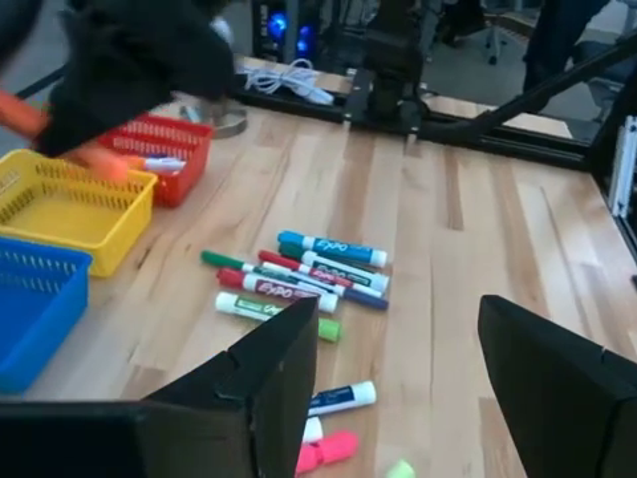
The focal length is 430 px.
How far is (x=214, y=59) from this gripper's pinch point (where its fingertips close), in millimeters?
153

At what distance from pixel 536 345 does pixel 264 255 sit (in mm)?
399

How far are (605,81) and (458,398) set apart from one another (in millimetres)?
2228

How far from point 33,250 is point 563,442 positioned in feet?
1.384

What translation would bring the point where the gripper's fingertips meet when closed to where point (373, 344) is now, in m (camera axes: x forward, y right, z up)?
(0.295, 0.031, -0.080)

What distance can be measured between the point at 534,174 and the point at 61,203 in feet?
2.111

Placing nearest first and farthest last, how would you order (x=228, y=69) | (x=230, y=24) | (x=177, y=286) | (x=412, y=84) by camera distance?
(x=228, y=69) < (x=177, y=286) < (x=412, y=84) < (x=230, y=24)

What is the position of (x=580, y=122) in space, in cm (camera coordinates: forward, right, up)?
(230.0, 149.2, 66.4)

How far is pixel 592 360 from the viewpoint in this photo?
66 millimetres

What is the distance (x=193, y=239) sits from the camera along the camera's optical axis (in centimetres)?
48.5

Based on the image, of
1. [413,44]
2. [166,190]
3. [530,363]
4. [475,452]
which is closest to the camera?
[530,363]

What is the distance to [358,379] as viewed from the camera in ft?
1.229

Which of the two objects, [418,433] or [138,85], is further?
[418,433]

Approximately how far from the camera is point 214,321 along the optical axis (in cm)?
40.8

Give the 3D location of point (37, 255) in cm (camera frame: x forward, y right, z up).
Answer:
(38.7, -23.6, -1.4)

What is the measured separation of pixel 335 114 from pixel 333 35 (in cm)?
232.7

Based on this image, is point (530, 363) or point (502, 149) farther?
point (502, 149)

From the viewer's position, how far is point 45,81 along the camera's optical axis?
95.17 inches

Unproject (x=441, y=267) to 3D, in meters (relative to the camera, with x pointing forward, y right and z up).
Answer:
(0.484, 0.142, -0.033)

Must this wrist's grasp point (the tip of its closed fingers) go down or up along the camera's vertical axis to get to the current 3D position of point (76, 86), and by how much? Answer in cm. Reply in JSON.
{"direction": "up", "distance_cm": 9.9}

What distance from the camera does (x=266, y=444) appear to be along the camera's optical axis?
0.068 m

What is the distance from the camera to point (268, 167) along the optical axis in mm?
596

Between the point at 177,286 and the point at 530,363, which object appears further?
the point at 177,286

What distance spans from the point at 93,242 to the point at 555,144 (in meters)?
0.694

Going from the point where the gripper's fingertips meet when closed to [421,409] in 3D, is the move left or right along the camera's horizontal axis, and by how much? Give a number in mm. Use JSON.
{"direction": "right", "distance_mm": 66}

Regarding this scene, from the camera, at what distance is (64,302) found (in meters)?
0.359

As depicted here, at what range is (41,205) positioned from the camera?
495 millimetres
